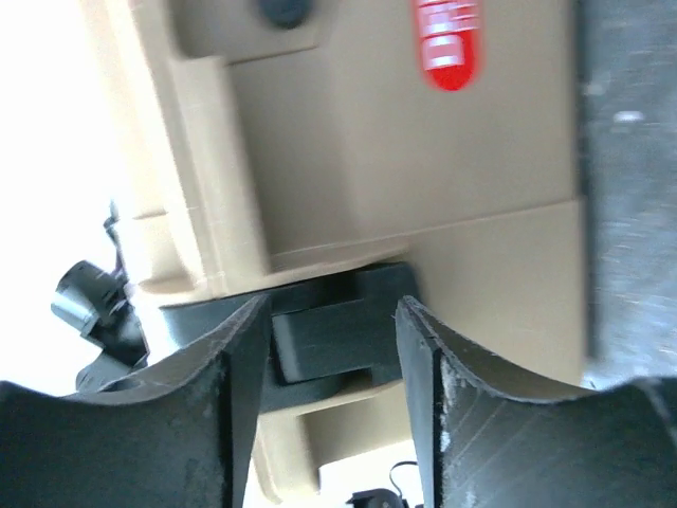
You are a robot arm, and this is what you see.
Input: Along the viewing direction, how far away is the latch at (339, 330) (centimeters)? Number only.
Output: 16.8
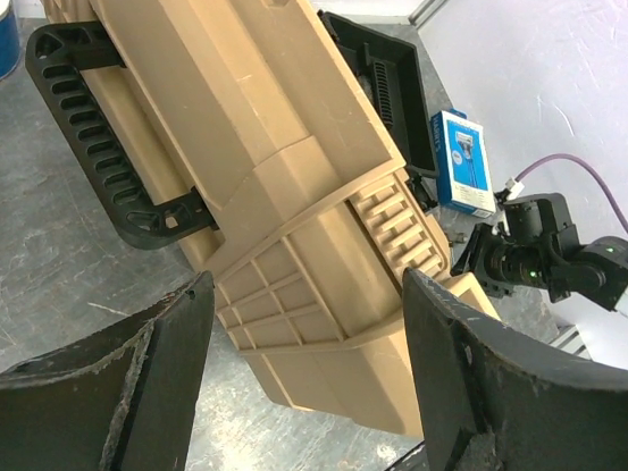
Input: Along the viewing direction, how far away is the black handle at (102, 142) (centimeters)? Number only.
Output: 24.1
